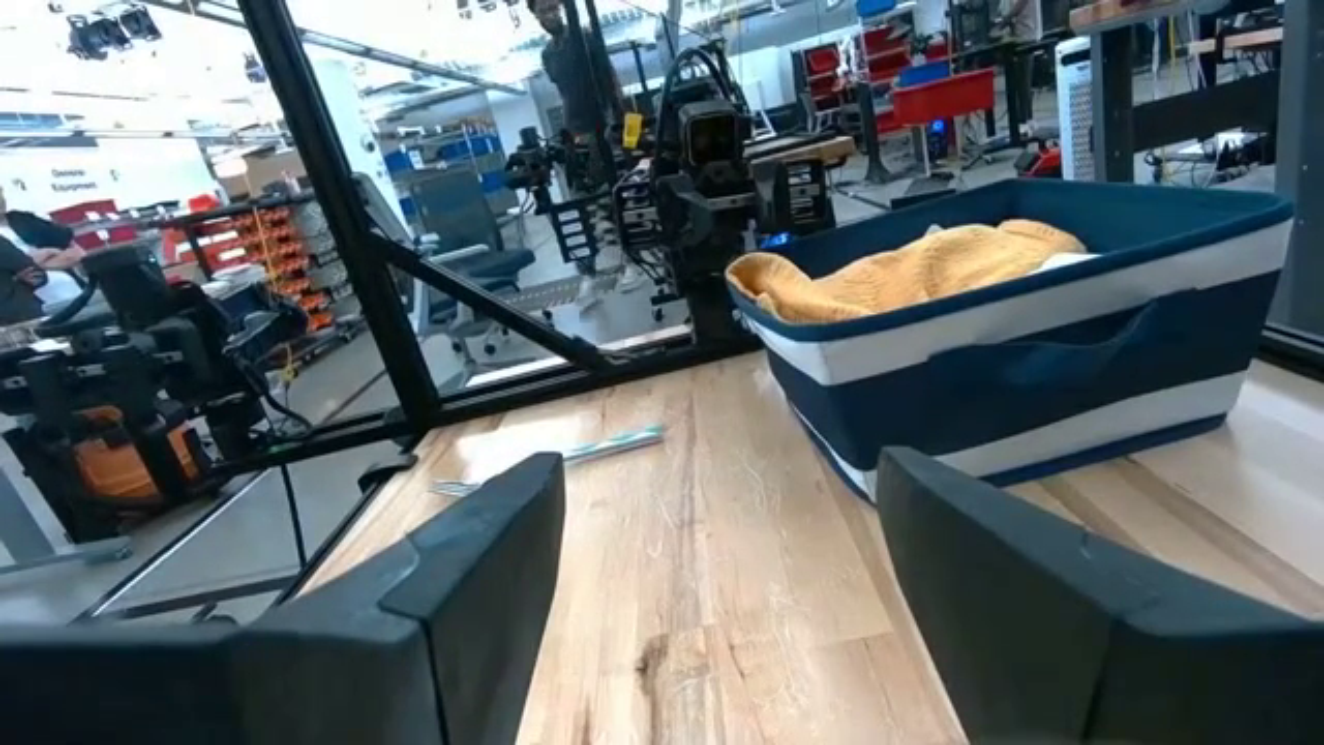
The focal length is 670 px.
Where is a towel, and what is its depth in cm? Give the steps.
Position in the image: (967, 257)
Endpoints: (746, 293), (1082, 250)
Span in the image = √((1082 − 746)² + (293 − 250)²) = 339 px
Actual span ≈ 25.3 cm
Depth = focal length × actual span / span in the image = 670 × 25.3 / 339 = 50.0 cm
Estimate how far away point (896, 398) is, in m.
0.379
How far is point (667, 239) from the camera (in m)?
0.583
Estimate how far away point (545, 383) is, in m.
0.771
